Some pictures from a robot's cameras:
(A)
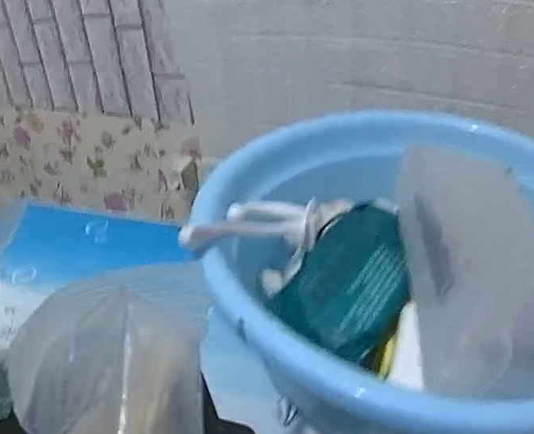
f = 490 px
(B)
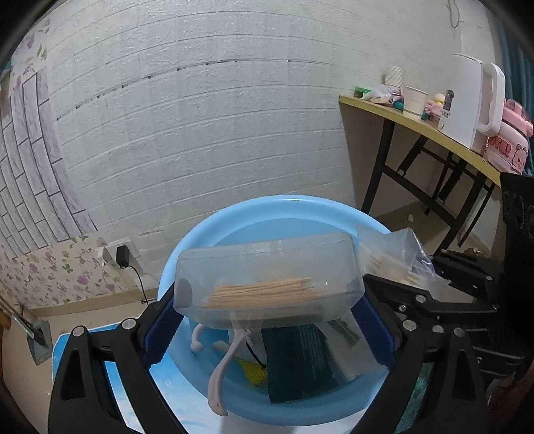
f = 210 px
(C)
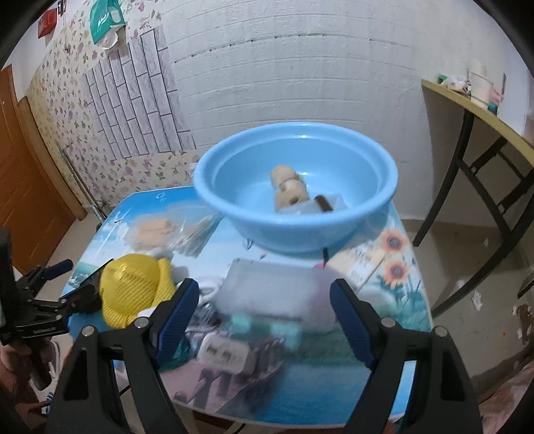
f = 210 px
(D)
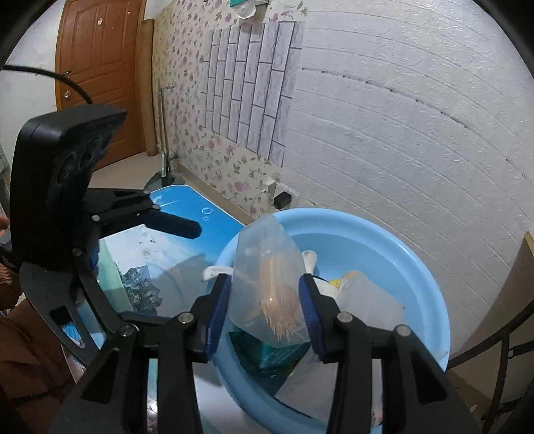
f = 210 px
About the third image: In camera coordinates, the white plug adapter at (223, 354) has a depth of 6.7 in.
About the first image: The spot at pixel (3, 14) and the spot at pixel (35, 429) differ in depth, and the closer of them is the spot at pixel (35, 429).
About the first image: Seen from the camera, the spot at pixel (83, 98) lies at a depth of 37.6 in.
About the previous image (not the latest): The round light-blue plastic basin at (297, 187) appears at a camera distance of 10.4 in.
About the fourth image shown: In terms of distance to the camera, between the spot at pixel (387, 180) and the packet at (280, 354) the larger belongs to the spot at pixel (387, 180).
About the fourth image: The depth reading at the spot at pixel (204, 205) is 15.0 in.
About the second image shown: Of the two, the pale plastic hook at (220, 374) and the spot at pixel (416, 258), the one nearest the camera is the pale plastic hook at (220, 374).
